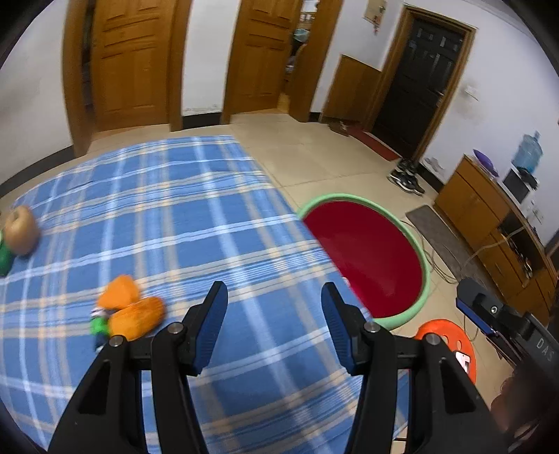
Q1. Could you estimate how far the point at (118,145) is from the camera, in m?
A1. about 1.289 m

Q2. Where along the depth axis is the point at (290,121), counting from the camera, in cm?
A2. about 208.7 cm

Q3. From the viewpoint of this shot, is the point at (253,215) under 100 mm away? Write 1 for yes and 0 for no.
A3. 0

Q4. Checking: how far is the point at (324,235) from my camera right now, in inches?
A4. about 16.7 in

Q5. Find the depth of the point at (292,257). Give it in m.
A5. about 0.249 m

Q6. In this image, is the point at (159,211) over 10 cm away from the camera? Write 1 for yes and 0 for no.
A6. 1

